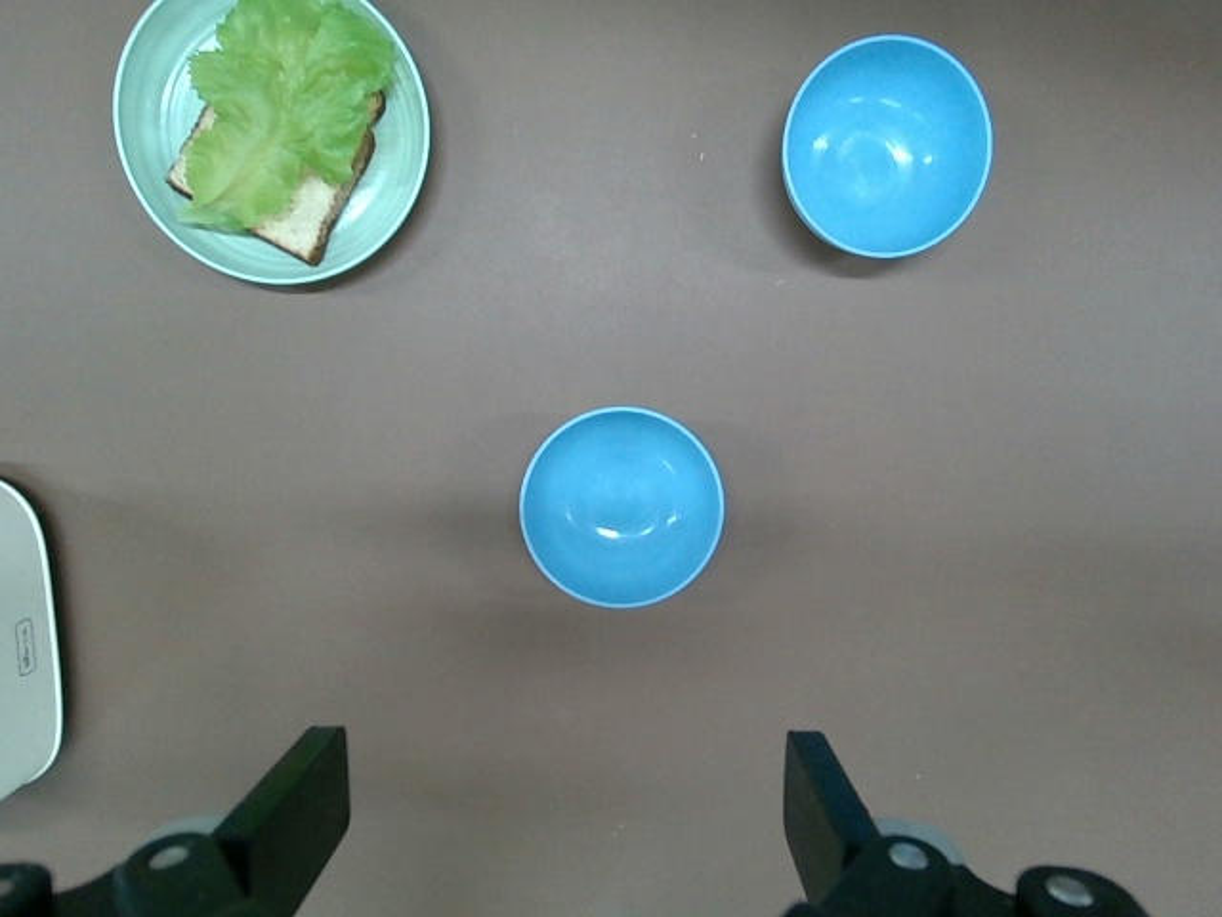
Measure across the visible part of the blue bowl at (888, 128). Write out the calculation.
Actual size ≈ 13.2 cm
Edge pixels: (783, 146), (991, 146)
Size in pixels = 991 − 783 = 208 px
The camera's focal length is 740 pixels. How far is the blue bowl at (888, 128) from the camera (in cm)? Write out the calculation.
Distance = focal length × actual size ÷ size in pixels = 740 × 13.2 ÷ 208 = 47.0 cm
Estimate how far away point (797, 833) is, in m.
0.139
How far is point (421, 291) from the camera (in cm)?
51.1
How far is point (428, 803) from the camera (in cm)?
56.8
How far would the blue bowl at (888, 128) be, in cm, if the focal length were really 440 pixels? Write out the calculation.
Distance = focal length × actual size ÷ size in pixels = 440 × 13.2 ÷ 208 = 27.9 cm
